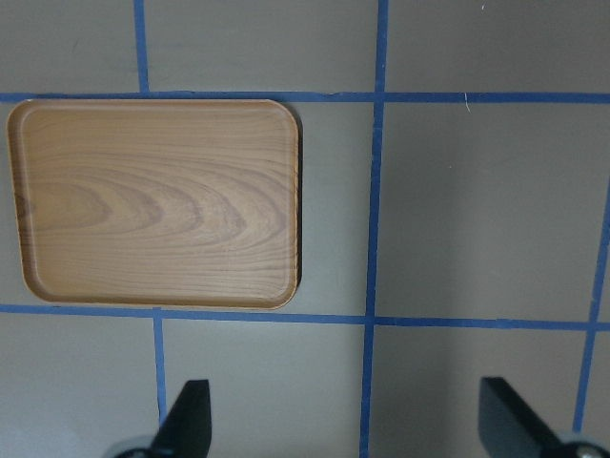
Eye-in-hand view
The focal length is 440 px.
The end effector reaches the wooden tray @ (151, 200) with its fingertips after moving 0.183 metres left, 0.056 metres up and 0.326 metres forward.
